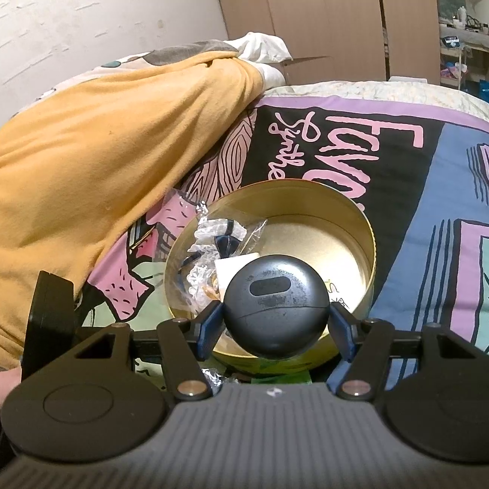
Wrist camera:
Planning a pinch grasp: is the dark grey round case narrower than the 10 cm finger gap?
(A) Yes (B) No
(A)
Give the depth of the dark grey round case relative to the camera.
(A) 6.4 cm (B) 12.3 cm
(B)
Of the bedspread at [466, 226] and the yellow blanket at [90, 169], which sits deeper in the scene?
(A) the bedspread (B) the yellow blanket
(B)
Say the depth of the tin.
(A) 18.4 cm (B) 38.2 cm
(B)
